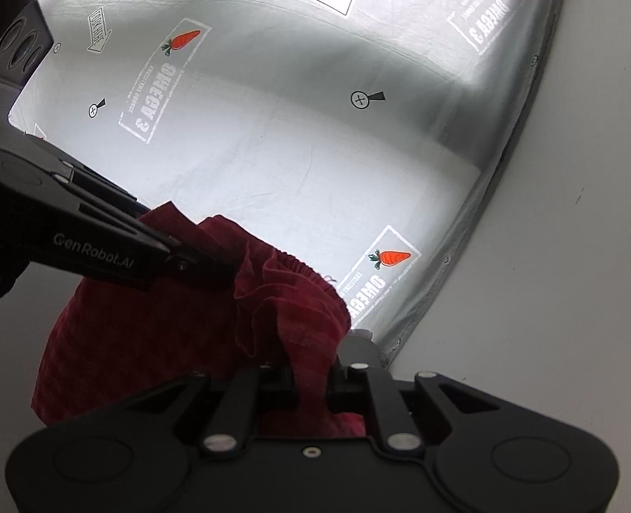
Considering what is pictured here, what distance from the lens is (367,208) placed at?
0.486 metres

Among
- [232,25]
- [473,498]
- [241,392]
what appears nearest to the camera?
[473,498]

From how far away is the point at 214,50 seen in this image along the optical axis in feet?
1.303

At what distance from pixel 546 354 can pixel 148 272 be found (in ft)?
0.935

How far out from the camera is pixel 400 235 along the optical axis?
0.498 m

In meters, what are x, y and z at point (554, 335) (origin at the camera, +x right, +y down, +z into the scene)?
(0.200, 0.063, 0.198)

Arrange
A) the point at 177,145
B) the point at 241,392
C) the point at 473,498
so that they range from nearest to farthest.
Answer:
the point at 473,498
the point at 241,392
the point at 177,145

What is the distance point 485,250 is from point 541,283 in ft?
0.506

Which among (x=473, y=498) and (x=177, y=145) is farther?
(x=177, y=145)

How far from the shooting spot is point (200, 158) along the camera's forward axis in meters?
0.469

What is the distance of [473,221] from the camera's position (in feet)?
1.499

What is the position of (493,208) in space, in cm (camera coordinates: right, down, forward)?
(27.0, -7.6, 41.7)

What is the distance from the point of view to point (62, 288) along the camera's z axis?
1.361 ft

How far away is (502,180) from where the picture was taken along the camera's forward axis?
1.353 feet

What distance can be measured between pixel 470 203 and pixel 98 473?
0.525 metres

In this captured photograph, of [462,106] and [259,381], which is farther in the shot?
[462,106]

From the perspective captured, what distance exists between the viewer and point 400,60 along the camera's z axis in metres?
0.390

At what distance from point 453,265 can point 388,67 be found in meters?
0.328

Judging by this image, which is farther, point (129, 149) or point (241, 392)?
point (129, 149)

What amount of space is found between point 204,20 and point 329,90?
0.250 meters

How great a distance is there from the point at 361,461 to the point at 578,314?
0.239 meters

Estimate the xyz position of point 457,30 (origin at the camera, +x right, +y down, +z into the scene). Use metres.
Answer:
(0.223, -0.360, 0.362)

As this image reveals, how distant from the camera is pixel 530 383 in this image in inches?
7.91
